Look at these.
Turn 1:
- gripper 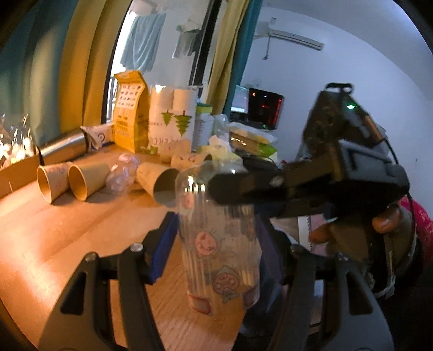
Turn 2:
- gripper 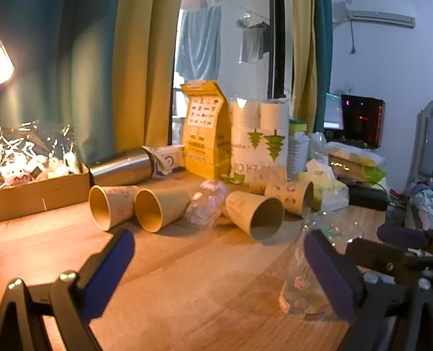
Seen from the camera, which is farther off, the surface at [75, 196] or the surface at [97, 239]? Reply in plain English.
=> The more distant is the surface at [75, 196].
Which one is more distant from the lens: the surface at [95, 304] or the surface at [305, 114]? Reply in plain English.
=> The farther one is the surface at [305, 114].
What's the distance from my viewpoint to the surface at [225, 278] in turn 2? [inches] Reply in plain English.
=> The depth is 9.4 inches.
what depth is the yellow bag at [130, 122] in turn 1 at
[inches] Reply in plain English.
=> I'd estimate 17.2 inches.
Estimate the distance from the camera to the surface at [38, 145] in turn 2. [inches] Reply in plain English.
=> I'd estimate 15.6 inches.
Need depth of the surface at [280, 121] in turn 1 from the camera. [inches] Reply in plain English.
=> Roughly 89.9 inches.
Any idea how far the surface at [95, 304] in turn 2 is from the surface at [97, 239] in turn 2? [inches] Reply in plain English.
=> Roughly 11.0 inches.
